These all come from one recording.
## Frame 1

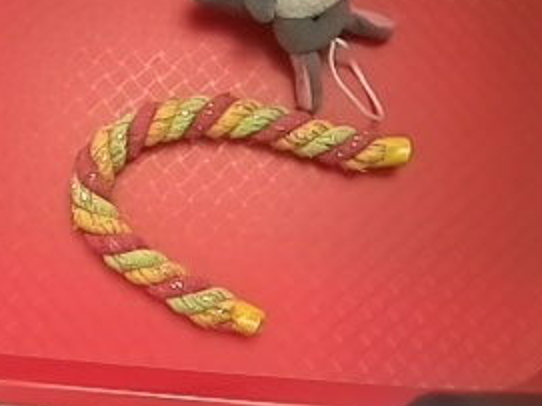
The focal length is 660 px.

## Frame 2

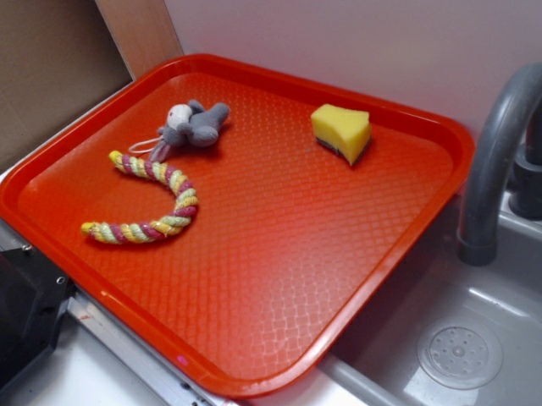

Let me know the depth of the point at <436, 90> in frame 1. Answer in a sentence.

Looking through the camera, the point at <436, 90> in frame 1 is about 0.320 metres away.

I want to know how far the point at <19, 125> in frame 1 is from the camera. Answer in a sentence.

The distance between the lens and the point at <19, 125> in frame 1 is 0.286 metres.

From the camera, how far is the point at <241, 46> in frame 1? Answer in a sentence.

The scene depth at the point at <241, 46> in frame 1 is 0.306 metres.

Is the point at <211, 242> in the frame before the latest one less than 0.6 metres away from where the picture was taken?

Yes.

